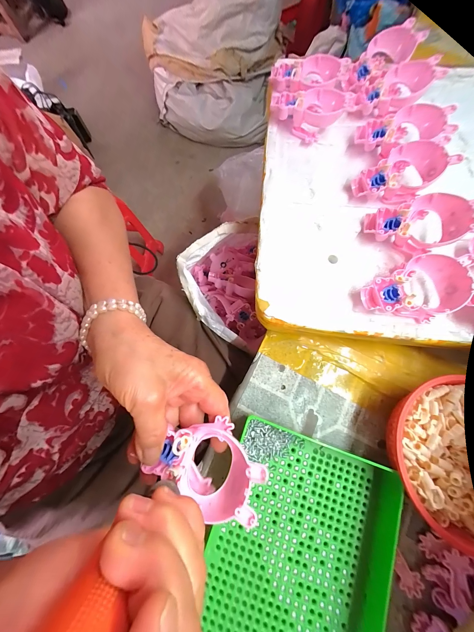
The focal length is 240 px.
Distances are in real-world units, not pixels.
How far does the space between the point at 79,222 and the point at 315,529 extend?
0.365 m

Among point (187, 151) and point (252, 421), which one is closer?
point (252, 421)

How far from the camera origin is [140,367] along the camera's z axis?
0.170 m

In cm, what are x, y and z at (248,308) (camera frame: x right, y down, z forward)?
(2.0, -1.3, 39.3)

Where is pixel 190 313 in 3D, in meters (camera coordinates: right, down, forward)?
(-0.072, -0.004, 0.367)

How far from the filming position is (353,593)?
8.06 inches

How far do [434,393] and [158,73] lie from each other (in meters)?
1.664

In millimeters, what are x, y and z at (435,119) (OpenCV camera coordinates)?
(239, -236, 284)

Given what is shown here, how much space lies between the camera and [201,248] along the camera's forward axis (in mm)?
368

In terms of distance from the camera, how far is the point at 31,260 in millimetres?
166

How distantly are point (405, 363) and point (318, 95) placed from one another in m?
0.379

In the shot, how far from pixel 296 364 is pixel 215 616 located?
227 millimetres

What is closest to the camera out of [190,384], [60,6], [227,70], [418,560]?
[190,384]

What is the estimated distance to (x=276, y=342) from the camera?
0.900 ft

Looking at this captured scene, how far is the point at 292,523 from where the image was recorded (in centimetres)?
21.9

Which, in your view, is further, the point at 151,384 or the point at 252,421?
the point at 252,421

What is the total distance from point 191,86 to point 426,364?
1438 mm

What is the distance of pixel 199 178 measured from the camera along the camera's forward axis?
125.4 centimetres

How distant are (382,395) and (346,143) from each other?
33.1 cm

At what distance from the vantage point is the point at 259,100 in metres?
1.103

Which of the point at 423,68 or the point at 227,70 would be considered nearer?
the point at 423,68

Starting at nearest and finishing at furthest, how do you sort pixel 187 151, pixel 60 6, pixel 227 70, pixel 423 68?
1. pixel 423 68
2. pixel 227 70
3. pixel 187 151
4. pixel 60 6

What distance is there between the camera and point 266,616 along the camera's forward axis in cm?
19.9
